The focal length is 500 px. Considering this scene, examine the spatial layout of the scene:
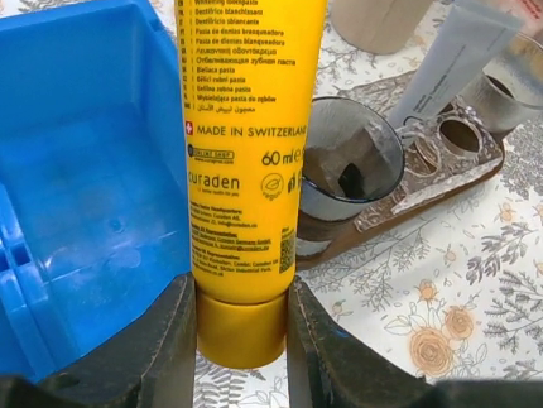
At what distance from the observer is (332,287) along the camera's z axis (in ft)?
1.40

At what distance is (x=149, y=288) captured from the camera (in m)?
0.38

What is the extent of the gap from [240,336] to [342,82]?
0.45m

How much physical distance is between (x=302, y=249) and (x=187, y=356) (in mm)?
288

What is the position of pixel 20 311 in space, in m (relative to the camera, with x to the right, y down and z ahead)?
(-0.130, 0.056, 0.248)

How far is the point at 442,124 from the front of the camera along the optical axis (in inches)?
15.82

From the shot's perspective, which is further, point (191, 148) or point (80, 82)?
point (80, 82)

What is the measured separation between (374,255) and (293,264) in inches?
12.78

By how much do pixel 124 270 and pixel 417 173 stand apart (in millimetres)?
236

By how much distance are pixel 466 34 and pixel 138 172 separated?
0.901 ft

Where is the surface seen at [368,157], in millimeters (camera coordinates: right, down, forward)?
(68, -33, 357)

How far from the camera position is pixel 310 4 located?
10.9cm

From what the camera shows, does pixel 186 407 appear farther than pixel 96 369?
Yes

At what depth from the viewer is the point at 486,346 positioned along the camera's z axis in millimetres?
437

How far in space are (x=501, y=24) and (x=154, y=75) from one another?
0.25 m

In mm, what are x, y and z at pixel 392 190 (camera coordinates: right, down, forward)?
(74, -8, 311)

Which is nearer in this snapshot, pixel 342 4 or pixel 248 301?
pixel 248 301

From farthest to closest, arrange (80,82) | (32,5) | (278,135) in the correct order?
(32,5) > (80,82) > (278,135)

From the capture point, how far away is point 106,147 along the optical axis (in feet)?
1.41

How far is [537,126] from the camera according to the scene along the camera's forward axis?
59.1 cm

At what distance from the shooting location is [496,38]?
351mm

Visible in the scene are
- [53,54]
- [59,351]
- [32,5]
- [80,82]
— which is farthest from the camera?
[32,5]

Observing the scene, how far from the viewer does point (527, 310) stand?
1.530 ft
